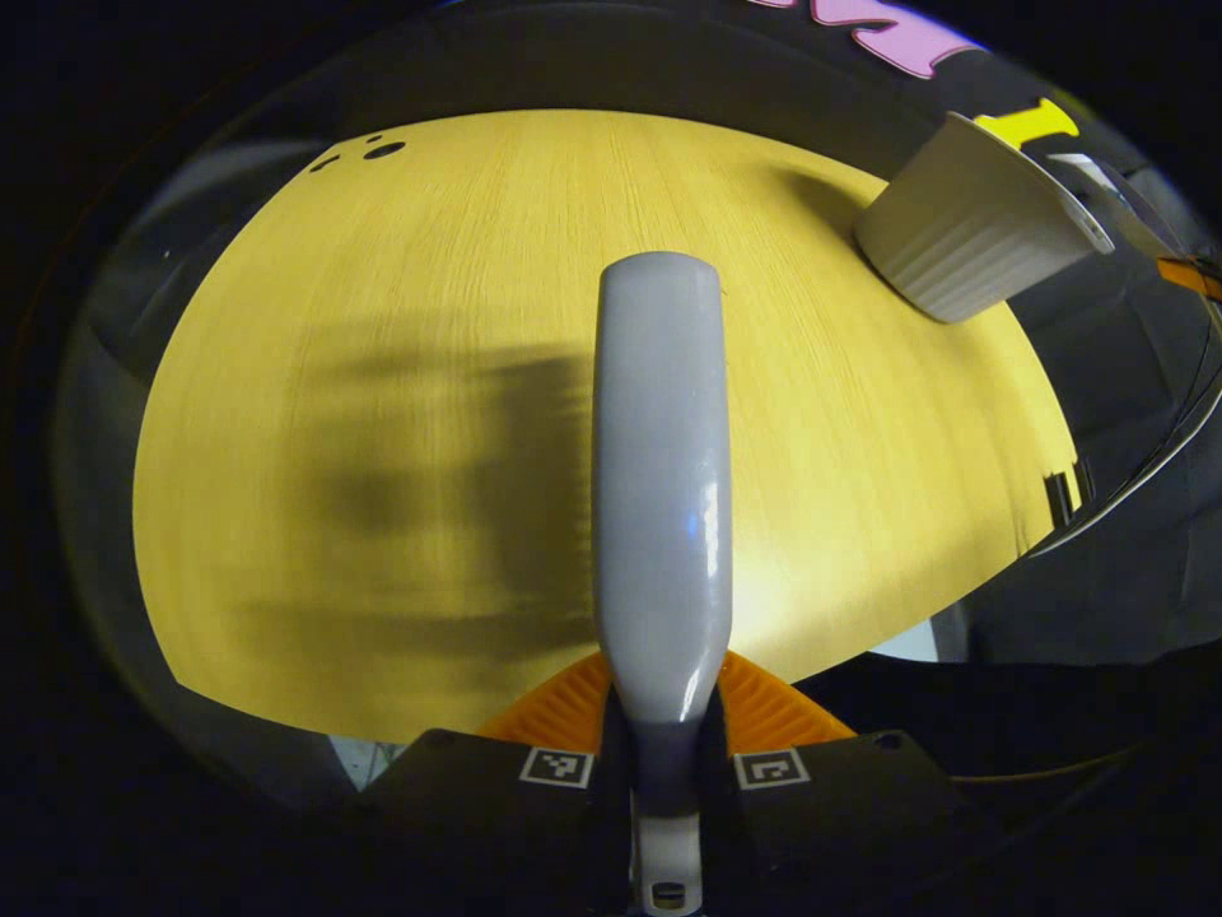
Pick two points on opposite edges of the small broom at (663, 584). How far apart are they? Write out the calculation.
Real span ≈ 3.0 cm
Edges: (597, 585), (732, 583)
Apparent span = √((732 − 597)² + (585 − 583)²) = 135 px
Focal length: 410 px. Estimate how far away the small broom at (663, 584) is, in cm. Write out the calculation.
Distance from the camera = focal length × real span / apparent span = 410 × 3.0 / 135 = 9.1 cm
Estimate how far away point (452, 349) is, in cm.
17.7
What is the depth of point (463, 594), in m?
0.152
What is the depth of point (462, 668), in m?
0.143
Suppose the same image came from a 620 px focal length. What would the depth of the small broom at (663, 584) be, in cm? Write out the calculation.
Distance from the camera = focal length × real span / apparent span = 620 × 3.0 / 135 = 13.8 cm
